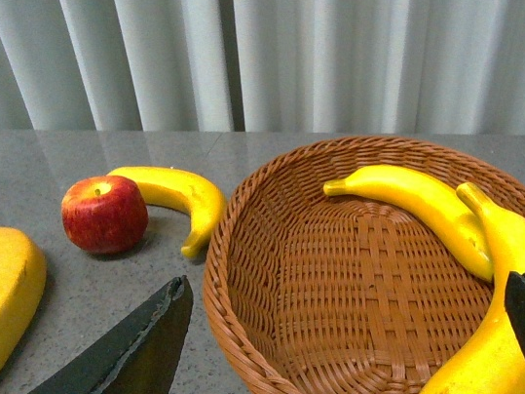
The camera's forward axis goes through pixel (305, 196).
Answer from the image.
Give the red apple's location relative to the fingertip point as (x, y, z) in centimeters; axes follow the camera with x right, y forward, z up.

(-18.1, 23.1, 1.4)

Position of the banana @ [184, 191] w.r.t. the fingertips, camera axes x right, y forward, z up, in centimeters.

(-13.0, 29.2, 2.8)

